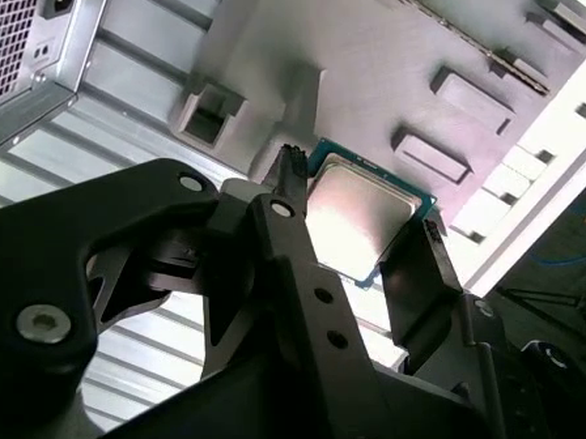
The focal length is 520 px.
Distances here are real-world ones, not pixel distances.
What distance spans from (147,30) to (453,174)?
0.228 m

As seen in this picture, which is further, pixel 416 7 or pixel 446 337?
pixel 416 7

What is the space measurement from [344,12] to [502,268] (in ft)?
0.787

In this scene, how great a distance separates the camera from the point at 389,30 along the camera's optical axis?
0.329 m

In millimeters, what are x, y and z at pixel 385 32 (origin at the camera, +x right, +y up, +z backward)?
(58, 118, -330)

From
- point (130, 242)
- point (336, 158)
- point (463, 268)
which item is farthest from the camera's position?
point (463, 268)

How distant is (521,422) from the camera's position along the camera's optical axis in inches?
3.23

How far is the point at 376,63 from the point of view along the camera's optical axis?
13.36 inches

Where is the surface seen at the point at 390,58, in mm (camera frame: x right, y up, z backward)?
(63, 104, -337)

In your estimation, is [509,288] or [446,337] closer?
[446,337]

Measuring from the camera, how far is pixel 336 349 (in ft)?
0.261

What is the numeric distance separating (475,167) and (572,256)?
3.923 ft

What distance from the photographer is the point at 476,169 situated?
14.58 inches

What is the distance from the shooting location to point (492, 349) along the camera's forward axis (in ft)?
0.331

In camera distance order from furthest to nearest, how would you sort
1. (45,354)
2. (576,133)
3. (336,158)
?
(576,133) > (336,158) > (45,354)

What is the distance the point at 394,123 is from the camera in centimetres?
35.8

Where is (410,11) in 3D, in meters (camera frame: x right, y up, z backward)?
(0.073, 0.129, -0.323)

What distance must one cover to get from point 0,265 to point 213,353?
0.050 m

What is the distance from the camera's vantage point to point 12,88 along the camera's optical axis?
0.297m

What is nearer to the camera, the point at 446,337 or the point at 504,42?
the point at 446,337

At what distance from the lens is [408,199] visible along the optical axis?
159mm

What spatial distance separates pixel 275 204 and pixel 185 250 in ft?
0.072

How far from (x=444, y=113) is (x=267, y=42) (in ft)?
0.416
